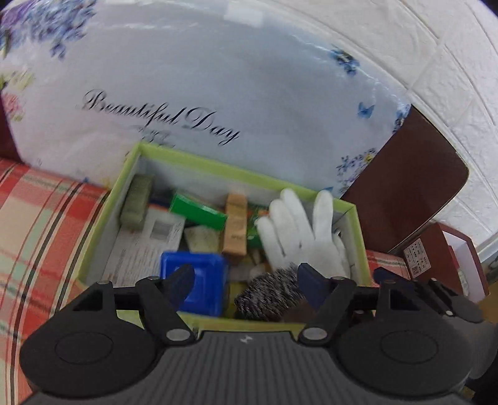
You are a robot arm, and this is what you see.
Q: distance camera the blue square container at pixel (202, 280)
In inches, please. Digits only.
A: 6.9
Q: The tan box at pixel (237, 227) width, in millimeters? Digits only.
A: 24
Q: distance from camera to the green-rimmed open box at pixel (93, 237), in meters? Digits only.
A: 0.152
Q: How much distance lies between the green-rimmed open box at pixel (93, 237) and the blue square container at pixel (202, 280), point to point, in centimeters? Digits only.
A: 9.5
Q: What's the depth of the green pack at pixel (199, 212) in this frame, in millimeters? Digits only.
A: 233
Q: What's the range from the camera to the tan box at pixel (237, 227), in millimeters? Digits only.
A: 246
